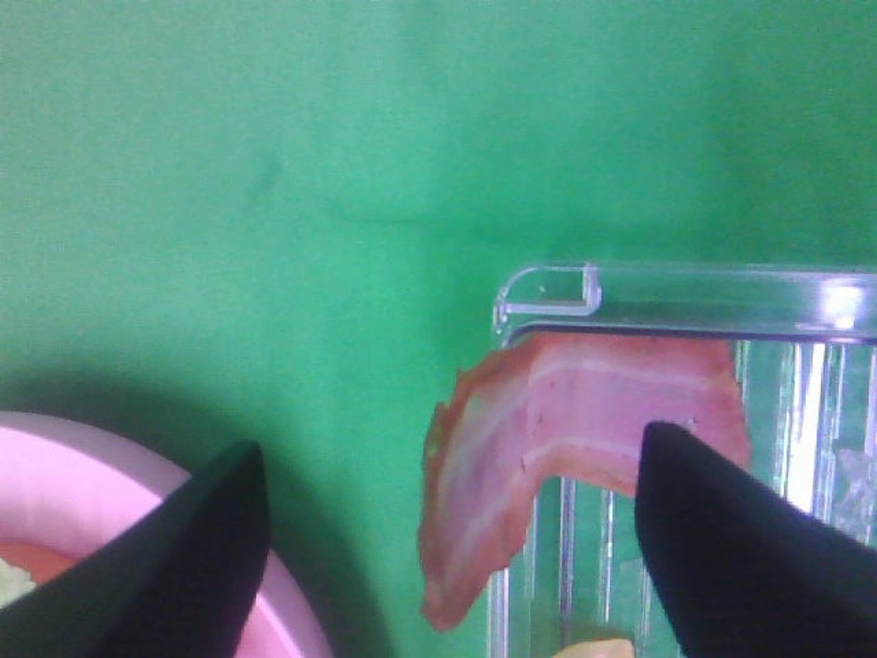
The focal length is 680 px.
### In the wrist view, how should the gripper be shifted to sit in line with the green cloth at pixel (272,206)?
Translate 47 mm left and 27 mm up.

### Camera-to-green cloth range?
It's 202 mm away.

